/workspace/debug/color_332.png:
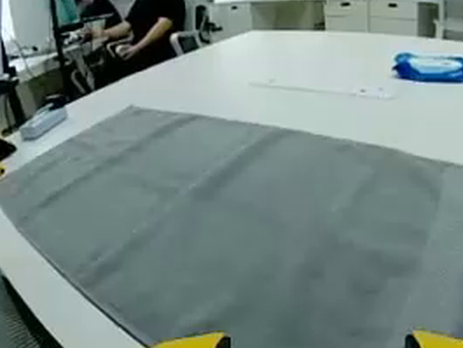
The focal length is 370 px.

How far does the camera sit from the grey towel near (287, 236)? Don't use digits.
thirty-two centimetres
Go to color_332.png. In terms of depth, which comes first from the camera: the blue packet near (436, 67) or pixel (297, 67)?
the blue packet near (436, 67)
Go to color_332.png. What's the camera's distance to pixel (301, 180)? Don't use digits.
forty centimetres
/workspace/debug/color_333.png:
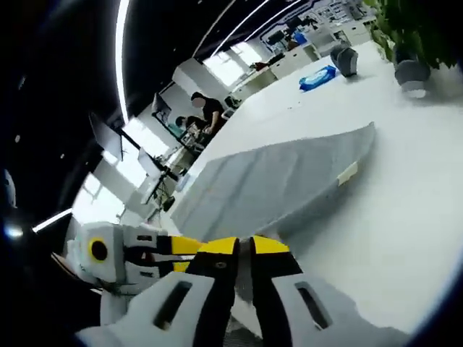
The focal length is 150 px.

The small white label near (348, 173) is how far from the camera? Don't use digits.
twenty centimetres
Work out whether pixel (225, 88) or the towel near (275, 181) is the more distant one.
pixel (225, 88)
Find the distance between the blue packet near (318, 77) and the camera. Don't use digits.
forty-seven centimetres
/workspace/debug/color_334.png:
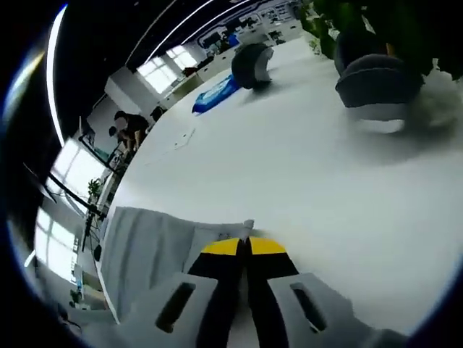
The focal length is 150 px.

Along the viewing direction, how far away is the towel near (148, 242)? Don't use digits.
twenty-two centimetres
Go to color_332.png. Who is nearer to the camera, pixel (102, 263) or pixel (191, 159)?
pixel (102, 263)
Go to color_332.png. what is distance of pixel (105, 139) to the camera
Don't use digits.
sixty-one centimetres
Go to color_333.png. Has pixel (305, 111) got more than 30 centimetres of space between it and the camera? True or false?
true
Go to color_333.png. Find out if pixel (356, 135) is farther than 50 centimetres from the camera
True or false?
false
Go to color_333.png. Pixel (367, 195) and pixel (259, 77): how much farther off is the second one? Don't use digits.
two hundred seventy-seven centimetres
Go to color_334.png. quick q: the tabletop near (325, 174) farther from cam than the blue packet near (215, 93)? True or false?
false
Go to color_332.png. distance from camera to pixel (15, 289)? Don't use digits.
thirty-two centimetres
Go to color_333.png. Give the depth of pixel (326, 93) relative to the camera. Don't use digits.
forty centimetres
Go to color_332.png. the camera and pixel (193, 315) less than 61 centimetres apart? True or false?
true
